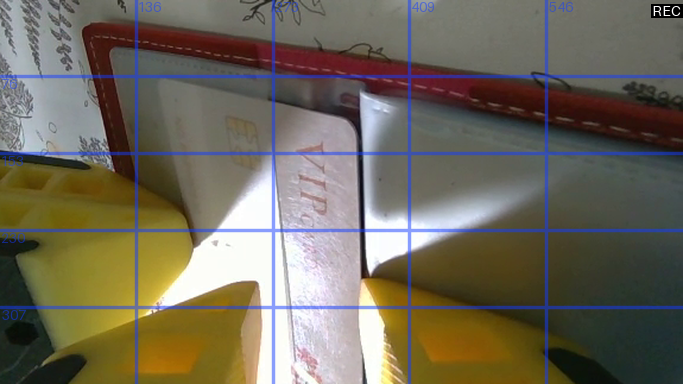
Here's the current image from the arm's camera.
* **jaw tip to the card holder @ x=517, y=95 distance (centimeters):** 6
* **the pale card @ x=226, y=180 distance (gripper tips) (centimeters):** 4
